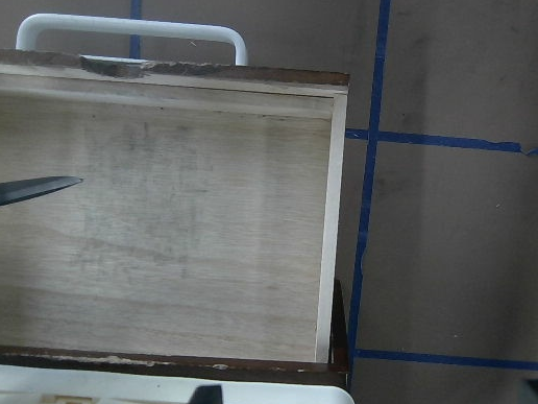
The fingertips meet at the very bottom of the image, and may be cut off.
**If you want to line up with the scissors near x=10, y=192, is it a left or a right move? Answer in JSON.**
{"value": "left"}

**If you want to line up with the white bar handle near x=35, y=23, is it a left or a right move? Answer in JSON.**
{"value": "left"}

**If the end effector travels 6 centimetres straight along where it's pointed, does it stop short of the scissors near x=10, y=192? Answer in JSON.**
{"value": true}

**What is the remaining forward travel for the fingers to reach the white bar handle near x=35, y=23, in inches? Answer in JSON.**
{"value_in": 8.1}

